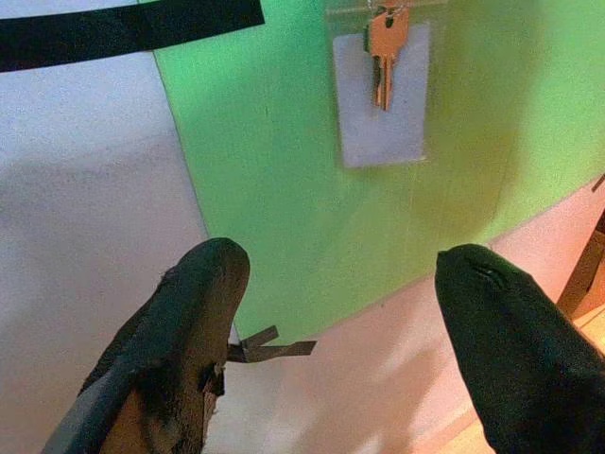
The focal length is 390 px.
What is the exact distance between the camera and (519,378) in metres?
0.066

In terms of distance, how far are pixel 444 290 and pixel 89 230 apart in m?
0.165

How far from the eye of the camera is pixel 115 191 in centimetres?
18.2

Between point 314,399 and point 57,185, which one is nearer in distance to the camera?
point 57,185

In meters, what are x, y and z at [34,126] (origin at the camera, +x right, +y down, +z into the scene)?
(-0.108, -0.039, 0.152)

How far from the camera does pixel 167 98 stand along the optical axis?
17.3cm

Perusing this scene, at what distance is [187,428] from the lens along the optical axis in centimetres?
6.7

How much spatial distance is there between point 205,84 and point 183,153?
1.37 inches

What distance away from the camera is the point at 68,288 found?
0.195 meters

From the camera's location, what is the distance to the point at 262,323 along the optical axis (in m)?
0.286

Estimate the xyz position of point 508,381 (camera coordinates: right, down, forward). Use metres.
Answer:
(0.036, 0.028, 0.068)

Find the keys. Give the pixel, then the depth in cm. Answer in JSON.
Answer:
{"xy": [382, 43], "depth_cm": 18.2}

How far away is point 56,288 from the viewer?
19.2 centimetres

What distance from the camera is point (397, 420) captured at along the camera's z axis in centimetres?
58.8

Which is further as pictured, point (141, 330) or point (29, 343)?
point (29, 343)

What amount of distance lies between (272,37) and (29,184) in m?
0.125

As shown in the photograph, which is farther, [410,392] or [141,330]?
[410,392]

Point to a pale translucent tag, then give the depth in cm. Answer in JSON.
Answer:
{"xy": [378, 113], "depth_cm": 21.5}

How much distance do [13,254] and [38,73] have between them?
82 millimetres
